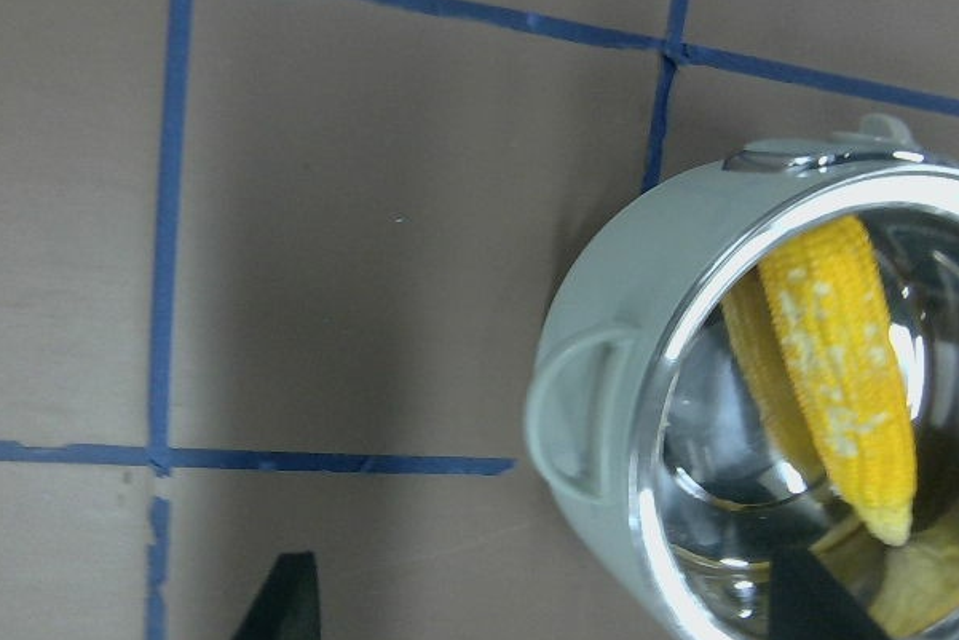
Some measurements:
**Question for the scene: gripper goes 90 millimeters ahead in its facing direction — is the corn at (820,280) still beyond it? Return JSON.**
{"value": true}

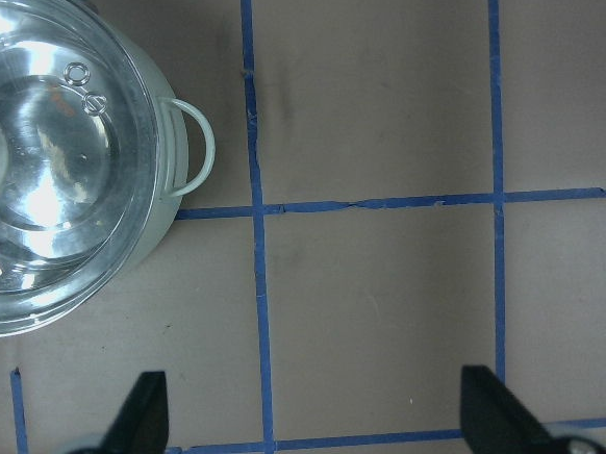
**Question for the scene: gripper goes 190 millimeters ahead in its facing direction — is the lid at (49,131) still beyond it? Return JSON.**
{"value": true}

